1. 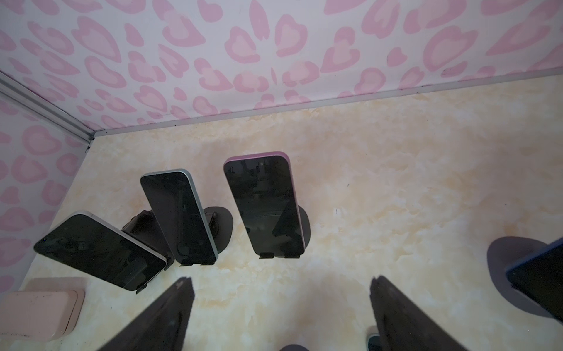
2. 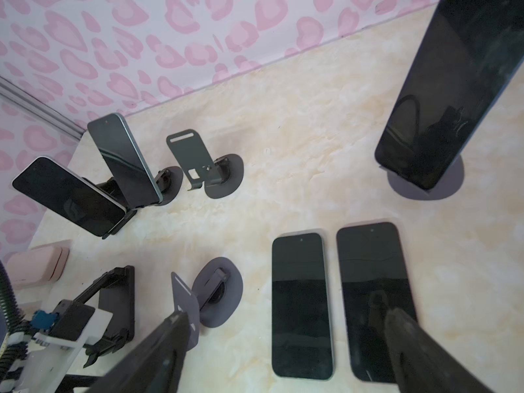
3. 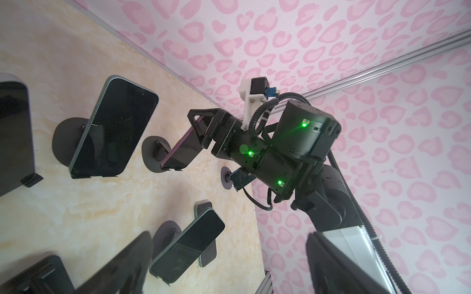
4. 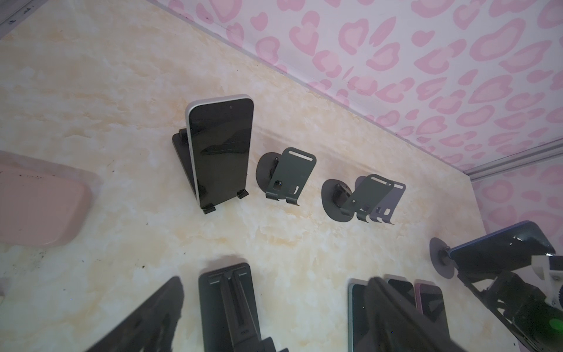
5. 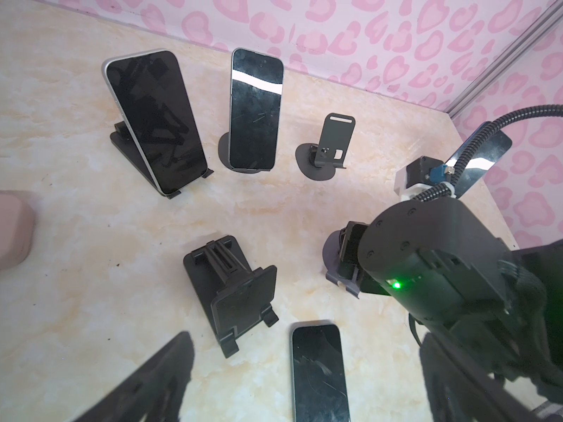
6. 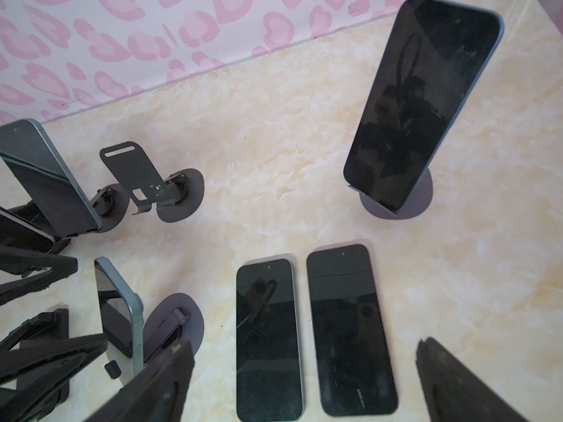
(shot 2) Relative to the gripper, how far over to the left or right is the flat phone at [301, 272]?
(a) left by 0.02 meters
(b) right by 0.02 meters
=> b
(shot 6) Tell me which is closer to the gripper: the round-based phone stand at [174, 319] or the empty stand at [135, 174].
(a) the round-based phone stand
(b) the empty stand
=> a
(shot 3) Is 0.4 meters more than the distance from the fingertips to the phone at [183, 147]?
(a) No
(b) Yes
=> b
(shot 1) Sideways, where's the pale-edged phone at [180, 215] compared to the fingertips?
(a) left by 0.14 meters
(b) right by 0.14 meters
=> a
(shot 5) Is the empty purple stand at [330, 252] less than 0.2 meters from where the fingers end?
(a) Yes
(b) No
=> b
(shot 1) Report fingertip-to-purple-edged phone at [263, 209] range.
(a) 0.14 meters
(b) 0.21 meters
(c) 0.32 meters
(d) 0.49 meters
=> a
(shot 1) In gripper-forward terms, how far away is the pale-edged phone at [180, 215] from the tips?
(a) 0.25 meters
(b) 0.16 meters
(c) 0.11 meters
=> b
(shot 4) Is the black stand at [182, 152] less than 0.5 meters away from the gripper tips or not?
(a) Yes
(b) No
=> a
